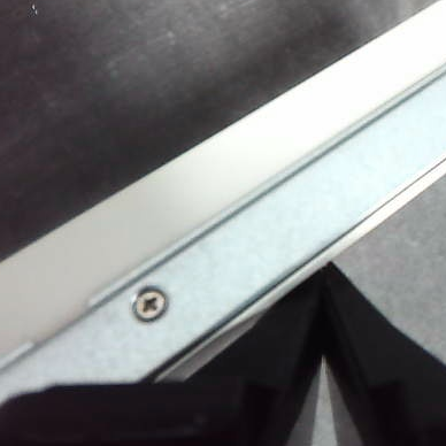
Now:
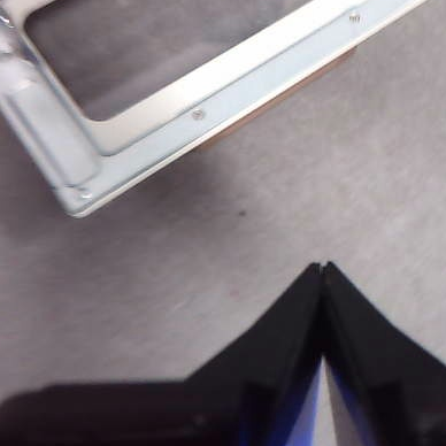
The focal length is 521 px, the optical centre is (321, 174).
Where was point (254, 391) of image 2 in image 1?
on the gripper
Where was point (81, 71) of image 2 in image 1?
out of view
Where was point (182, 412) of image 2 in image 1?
on the gripper
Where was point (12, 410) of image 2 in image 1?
on the gripper
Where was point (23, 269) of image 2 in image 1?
out of view
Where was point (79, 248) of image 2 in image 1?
out of view
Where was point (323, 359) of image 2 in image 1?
on the gripper
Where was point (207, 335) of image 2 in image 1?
out of view
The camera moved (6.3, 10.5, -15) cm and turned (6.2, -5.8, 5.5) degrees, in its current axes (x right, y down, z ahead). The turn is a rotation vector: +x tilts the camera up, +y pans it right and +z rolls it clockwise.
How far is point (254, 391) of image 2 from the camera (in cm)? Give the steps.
In image 1: it moves with the camera, so can't triangulate
Depth ≈ 6.2 cm
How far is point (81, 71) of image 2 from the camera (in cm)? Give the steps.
In image 1: out of view, so can't triangulate
Depth ≈ 34.9 cm
